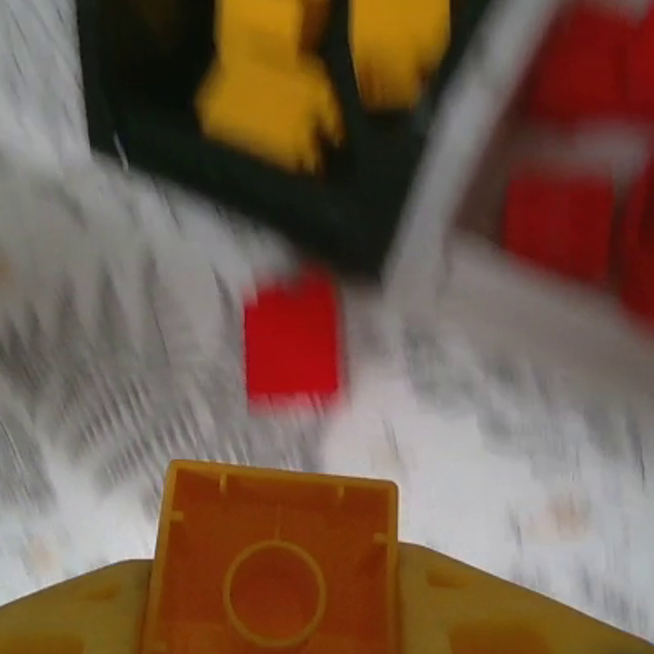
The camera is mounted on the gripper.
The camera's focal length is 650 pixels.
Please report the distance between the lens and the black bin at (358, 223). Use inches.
Approximately 8 in.
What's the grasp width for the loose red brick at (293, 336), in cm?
Just about 3 cm.
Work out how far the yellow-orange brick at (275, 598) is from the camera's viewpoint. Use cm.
8 cm.
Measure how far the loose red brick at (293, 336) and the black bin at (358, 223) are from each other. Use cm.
Roughly 4 cm in a straight line.
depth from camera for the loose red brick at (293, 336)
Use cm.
21 cm from the camera.
